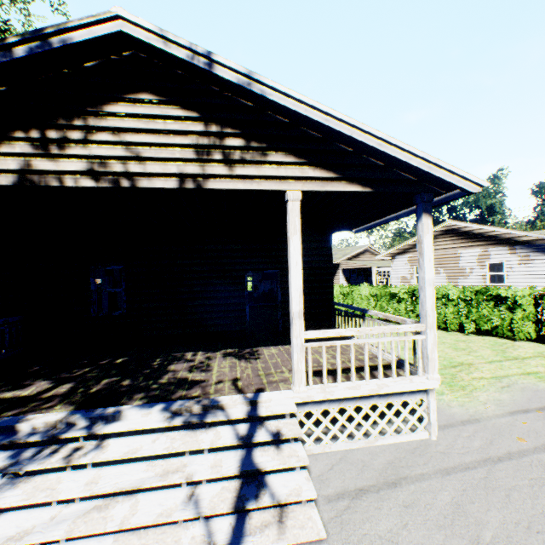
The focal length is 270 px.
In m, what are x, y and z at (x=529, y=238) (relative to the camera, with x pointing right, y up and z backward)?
(15.83, 2.13, -16.80)

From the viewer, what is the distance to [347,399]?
4.82 m

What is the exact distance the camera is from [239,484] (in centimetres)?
351

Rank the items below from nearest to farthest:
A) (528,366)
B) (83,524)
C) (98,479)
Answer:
(83,524), (98,479), (528,366)

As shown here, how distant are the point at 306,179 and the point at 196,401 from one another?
411 centimetres

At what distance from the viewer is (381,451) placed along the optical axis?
4.66m

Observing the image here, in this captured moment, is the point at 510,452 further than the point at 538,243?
No

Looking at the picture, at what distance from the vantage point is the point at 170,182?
4336 millimetres

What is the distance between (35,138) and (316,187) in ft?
14.3

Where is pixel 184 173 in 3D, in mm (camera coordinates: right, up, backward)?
(-1414, 1591, -4371)

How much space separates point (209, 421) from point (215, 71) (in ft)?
17.2

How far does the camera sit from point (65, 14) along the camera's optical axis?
16.7 meters

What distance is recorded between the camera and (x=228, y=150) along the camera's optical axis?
4.48 meters

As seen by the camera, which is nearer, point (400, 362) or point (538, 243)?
point (400, 362)

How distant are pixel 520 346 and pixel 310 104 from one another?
41.1 feet

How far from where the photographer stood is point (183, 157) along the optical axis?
437 cm

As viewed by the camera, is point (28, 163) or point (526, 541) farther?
point (28, 163)

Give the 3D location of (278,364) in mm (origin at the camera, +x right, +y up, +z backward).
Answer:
(149, -2142, -6375)

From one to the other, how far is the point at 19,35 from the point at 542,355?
15.2 metres

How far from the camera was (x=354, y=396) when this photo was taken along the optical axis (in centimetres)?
481

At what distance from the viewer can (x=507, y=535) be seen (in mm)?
3133

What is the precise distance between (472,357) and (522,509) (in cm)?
717

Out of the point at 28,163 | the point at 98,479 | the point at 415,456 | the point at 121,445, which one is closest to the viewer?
the point at 98,479
